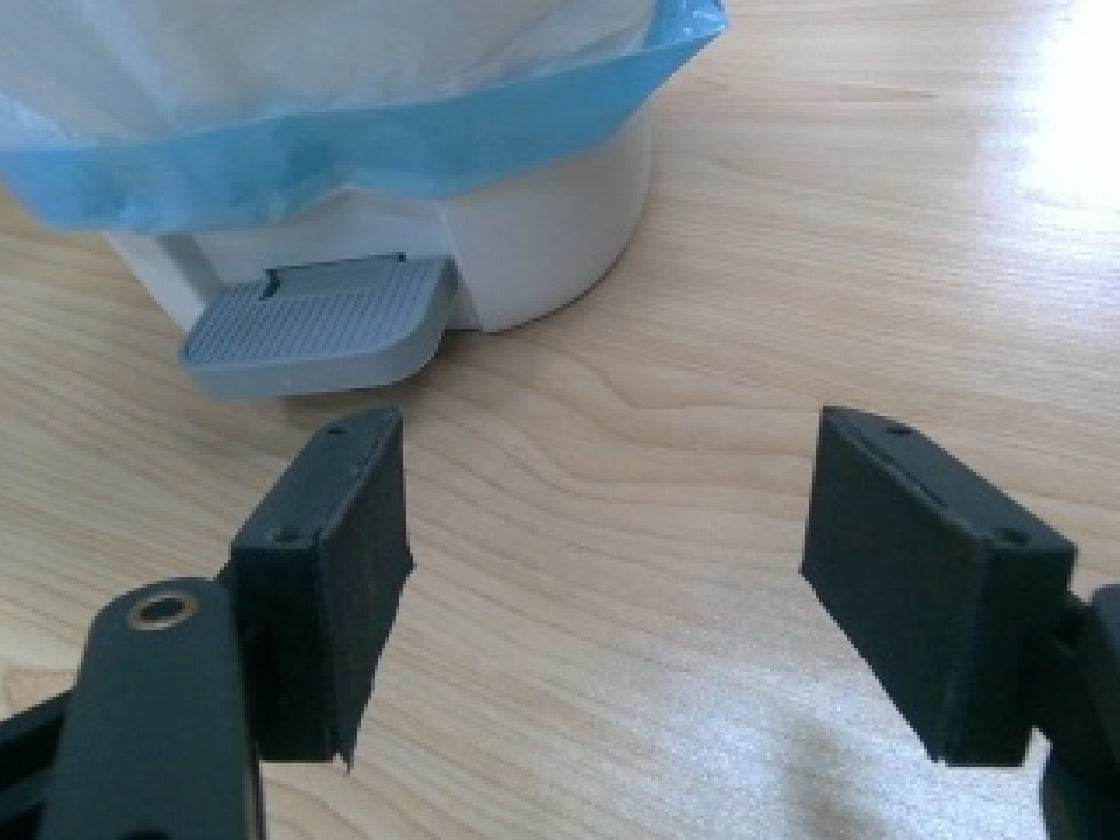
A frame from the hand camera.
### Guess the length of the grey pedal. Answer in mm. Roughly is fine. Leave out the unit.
66

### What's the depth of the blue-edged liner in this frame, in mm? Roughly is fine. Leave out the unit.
163

